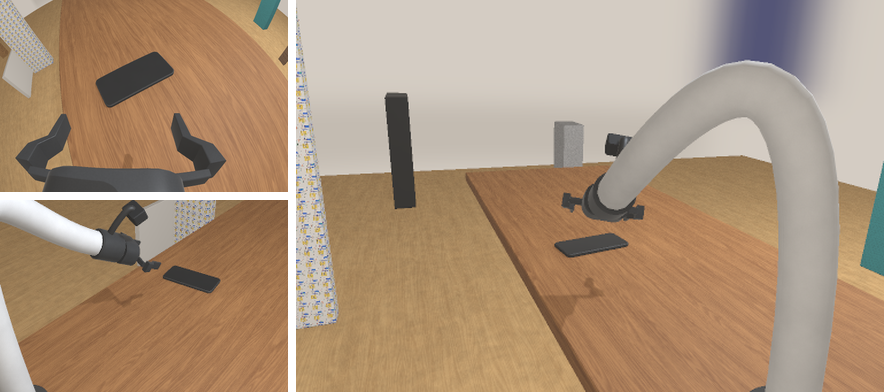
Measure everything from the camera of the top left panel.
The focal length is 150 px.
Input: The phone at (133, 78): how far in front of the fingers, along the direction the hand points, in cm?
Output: The phone at (133, 78): 16.5 cm.
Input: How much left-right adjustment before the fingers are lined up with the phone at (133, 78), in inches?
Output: Should be 0.6 in to the right.
